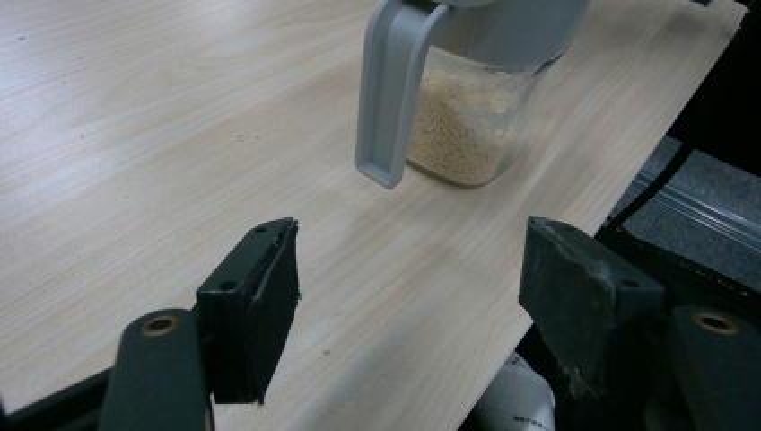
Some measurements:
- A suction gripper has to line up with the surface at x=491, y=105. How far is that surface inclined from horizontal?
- 89°
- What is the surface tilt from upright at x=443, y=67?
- 4°
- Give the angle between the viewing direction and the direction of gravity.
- 39°
